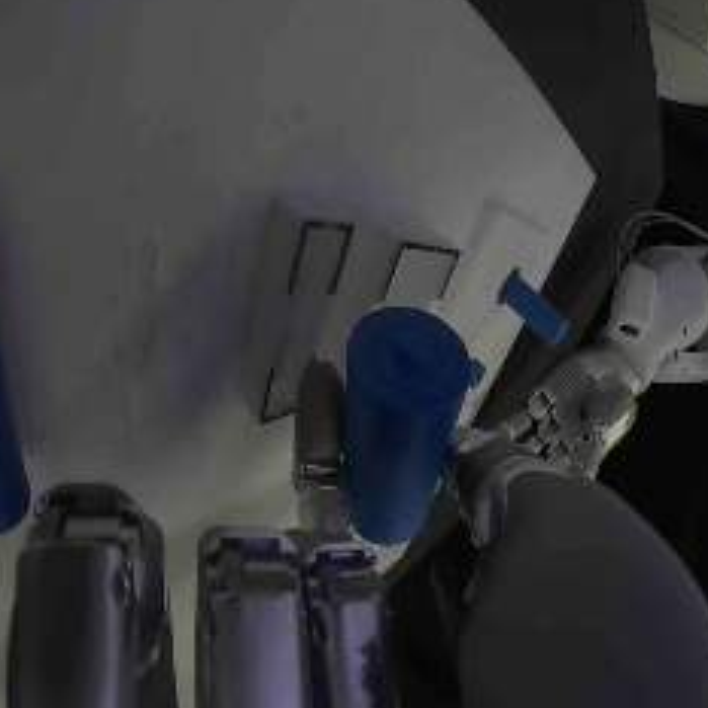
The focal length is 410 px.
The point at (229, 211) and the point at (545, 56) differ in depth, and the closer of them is the point at (229, 211).
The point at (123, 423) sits four inches from the camera.
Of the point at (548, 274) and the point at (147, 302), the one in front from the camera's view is the point at (147, 302).
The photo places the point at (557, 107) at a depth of eight inches.
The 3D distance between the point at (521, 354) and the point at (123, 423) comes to fifteen inches.
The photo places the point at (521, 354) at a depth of fifteen inches.
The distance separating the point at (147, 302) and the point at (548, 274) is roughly twelve inches.
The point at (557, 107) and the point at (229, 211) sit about seven inches from each other.
